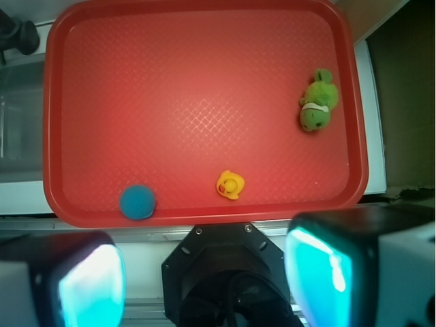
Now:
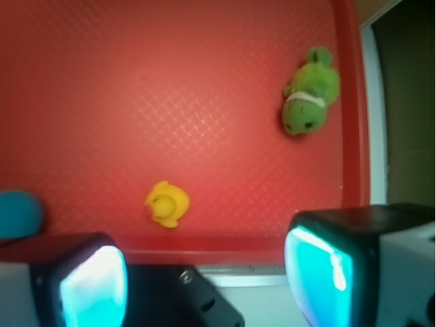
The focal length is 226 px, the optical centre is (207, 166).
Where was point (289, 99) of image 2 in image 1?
[303, 108]
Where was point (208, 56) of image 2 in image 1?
[245, 84]
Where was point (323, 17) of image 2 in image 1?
[325, 40]
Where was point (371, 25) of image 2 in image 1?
[364, 39]
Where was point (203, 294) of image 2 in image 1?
[259, 240]
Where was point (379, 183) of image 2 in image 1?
[378, 159]
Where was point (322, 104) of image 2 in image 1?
[326, 110]
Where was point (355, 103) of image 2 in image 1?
[353, 104]
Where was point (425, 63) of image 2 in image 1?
[404, 67]
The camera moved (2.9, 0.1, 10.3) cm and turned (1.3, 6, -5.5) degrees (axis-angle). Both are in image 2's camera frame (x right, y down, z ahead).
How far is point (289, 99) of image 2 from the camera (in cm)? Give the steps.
In image 1: (303, 108)
Lens distortion: small
With the camera's turn undone = (303, 108) rotated by (-1.3, -6, 5.5) degrees = (280, 123)
Disparity in y = 123 - 99 = 24 px
Pixels from centre = 123 - 166 = -43 px
Depth = (focal length * move down - pixels from centre * move ahead) / disparity = (226 * 0.1 - (-43) * 10.3) / 24 = (22.6 - (-442.9)) / 24 = 465.5 / 24 = 19.4 cm
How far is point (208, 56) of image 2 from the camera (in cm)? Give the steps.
In image 1: (245, 84)
Lens distortion: small
With the camera's turn undone = (245, 84) rotated by (-1.3, -6, 5.5) degrees = (228, 94)
Disparity in y = 94 - 56 = 38 px
Pixels from centre = 94 - 166 = -72 px
Depth = (focal length * move down - pixels from centre * move ahead) / disparity = (226 * 0.1 - (-72) * 10.3) / 38 = (22.6 - (-741.6)) / 38 = 764.2 / 38 = 20.1 cm
